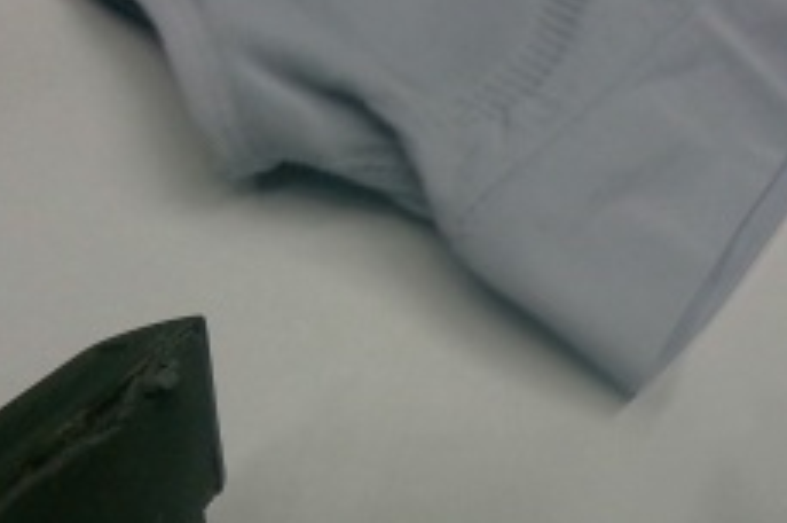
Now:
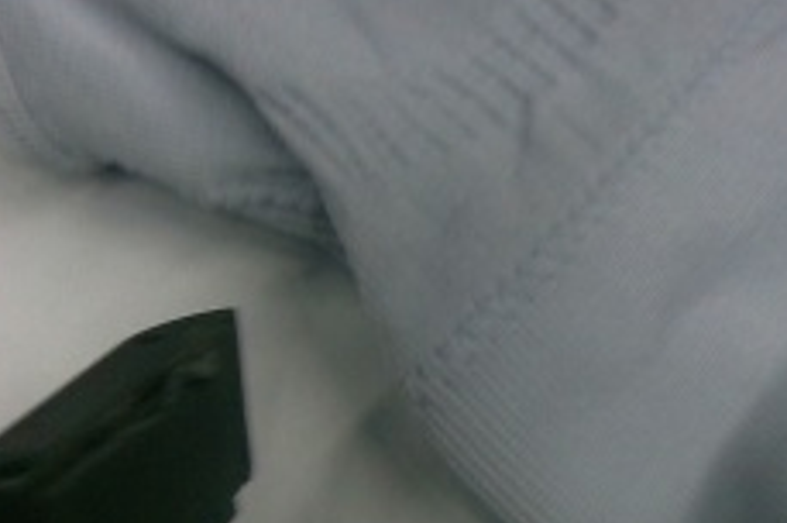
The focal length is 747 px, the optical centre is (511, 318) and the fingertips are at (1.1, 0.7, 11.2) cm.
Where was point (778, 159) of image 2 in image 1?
[653, 139]
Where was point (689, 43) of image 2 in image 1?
[593, 83]
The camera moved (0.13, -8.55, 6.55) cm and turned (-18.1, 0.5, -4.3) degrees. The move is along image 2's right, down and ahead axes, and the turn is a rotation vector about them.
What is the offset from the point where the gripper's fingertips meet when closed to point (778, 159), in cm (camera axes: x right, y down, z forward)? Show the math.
In image 1: (653, 139)
Lens distortion: small
Without the rotation = (653, 139) rotated by (18.1, -0.5, 4.3) degrees = (690, -127)
Disparity in y = -127 - 159 = -286 px
Pixels from centre = -127 - 318 = -445 px
Depth = (focal length * move down - pixels from centre * move ahead) / disparity = (747 * (-8.55) - (-445) * 6.55) / (-286) = (-6386.85 - (-2914.75)) / (-286) = -3472.1 / (-286) = 12.1 cm
Right of the camera = (x - centre x) * depth / focal length = (778 - 511) * 12.1 / 747 = 4.3 cm
Down from the camera = (y - centre y) * depth / focal length = (159 - 318) * 12.1 / 747 = -2.6 cm
Offset = (right, down, depth) - fingertips = (4.3, -2.6, 12.1) - (1.1, 0.7, 11.2) = (3.2, -3.3, 0.9) cm
Would the fingertips close on that exact spot? no
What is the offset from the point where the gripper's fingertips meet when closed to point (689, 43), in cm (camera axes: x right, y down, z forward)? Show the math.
In image 1: (593, 83)
Lens distortion: small
Without the rotation = (593, 83) rotated by (18.1, -0.5, 4.3) degrees = (630, -207)
Disparity in y = -207 - 43 = -250 px
Pixels from centre = -207 - 318 = -525 px
Depth = (focal length * move down - pixels from centre * move ahead) / disparity = (747 * (-8.55) - (-525) * 6.55) / (-250) = (-6386.85 - (-3438.75)) / (-250) = -2948.1 / (-250) = 11.8 cm
Right of the camera = (x - centre x) * depth / focal length = (689 - 511) * 11.8 / 747 = 2.8 cm
Down from the camera = (y - centre y) * depth / focal length = (43 - 318) * 11.8 / 747 = -4.3 cm
Offset = (right, down, depth) - fingertips = (2.8, -4.3, 11.8) - (1.1, 0.7, 11.2) = (1.7, -5.0, 0.6) cm
Would the fingertips close on that exact spot? no
